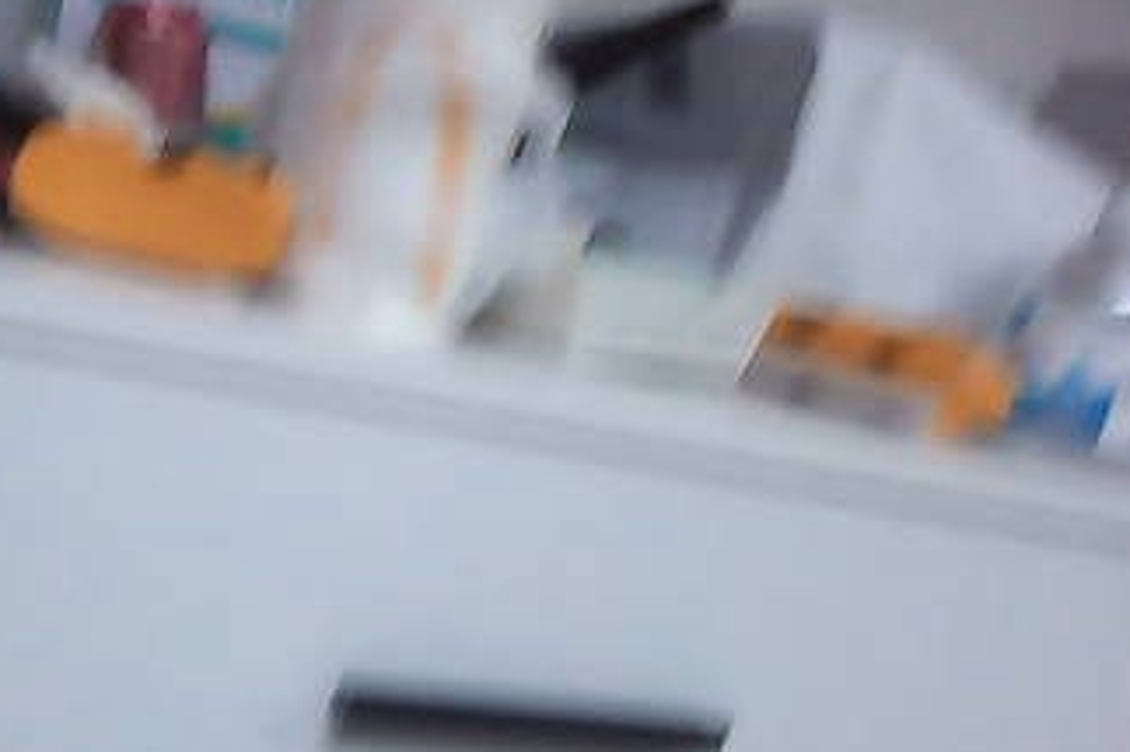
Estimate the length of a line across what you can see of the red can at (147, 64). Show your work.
Actual size ≈ 5.5 cm
Opposite edges: (106, 64), (208, 64)
Size in pixels = 208 - 106 = 102 px
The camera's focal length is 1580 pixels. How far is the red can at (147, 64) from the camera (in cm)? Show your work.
Depth = focal length × actual size / size in pixels = 1580 × 5.5 / 102 = 85.2 cm
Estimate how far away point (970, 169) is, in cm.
80.6
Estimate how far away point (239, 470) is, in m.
0.469
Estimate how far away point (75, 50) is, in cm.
94.3
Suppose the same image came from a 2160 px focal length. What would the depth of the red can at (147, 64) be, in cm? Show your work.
Depth = focal length × actual size / size in pixels = 2160 × 5.5 / 102 = 116.5 cm
